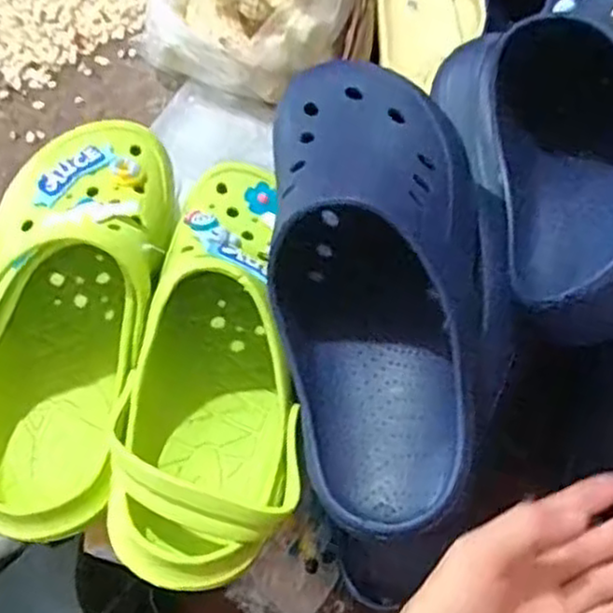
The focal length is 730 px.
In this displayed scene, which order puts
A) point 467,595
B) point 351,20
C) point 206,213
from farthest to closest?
point 351,20 > point 206,213 > point 467,595

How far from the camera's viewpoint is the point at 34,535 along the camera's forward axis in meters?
0.40

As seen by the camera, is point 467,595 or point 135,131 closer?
point 467,595

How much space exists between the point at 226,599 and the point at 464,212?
31.7 centimetres

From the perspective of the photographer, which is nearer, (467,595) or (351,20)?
(467,595)

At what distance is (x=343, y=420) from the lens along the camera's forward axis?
40.3 cm

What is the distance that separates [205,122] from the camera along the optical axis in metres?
0.73

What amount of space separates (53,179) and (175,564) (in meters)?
0.27

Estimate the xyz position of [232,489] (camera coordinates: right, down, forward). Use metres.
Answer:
(-0.044, 0.110, 0.430)

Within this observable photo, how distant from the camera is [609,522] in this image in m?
0.34

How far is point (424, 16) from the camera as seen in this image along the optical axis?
0.81 metres

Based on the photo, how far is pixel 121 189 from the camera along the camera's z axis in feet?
1.67

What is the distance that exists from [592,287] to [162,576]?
0.27m

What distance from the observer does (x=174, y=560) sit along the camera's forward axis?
1.212 feet

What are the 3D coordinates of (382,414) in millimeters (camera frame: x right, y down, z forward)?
(42, 61, 401)

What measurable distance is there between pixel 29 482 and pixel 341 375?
0.20 meters

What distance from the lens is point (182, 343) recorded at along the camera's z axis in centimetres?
47.9

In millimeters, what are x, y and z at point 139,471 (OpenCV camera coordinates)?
(-90, 90, 393)

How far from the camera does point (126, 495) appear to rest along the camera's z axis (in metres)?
0.39

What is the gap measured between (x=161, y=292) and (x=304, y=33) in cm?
38.7

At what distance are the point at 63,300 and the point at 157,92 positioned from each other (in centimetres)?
36.9

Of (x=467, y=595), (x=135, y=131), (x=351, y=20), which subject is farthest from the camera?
(x=351, y=20)
